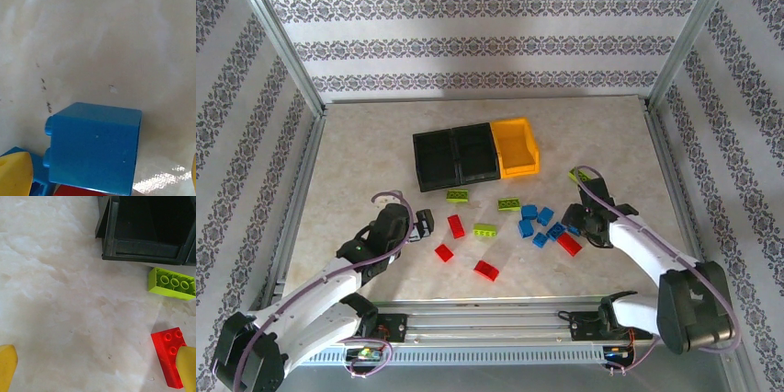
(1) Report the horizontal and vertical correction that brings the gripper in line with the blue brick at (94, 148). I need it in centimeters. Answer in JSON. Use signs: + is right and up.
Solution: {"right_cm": -0.8, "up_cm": 0.4}
